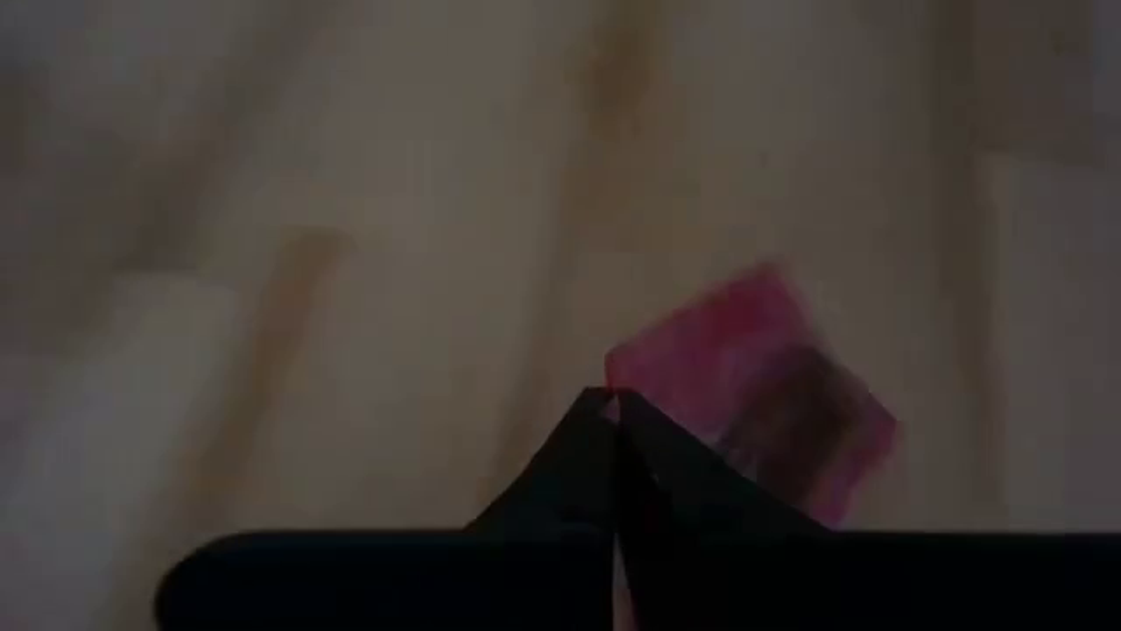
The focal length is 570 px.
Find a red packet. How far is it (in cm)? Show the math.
Location: (789, 440)
Endpoints: (673, 314), (886, 453)
Apparent span = √((886 - 673)² + (453 - 314)²) = 254 px
Actual span ≈ 7.1 cm
Depth = focal length · actual span / apparent span = 570 · 7.1 / 254 = 15.9 cm
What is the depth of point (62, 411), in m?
0.160
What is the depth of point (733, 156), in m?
0.196
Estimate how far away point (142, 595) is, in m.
0.144
